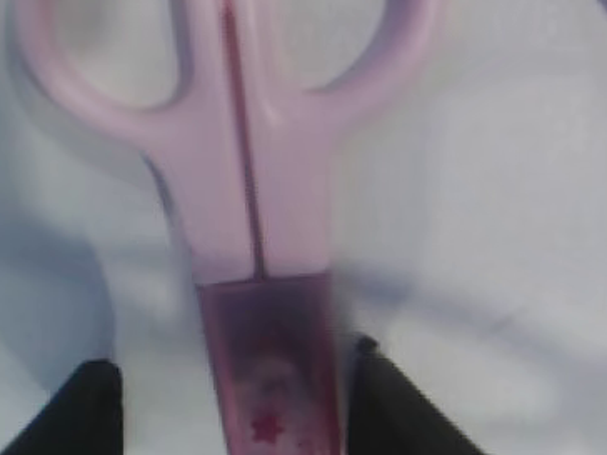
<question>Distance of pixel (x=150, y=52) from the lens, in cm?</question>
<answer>11 cm.</answer>
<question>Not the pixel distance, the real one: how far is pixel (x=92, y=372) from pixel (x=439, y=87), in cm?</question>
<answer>6 cm.</answer>
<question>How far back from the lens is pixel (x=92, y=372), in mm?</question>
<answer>111 mm.</answer>
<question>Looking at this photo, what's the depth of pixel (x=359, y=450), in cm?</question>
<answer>11 cm.</answer>
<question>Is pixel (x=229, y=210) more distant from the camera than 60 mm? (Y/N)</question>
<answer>Y.</answer>
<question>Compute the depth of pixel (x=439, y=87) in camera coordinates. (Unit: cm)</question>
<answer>11 cm.</answer>
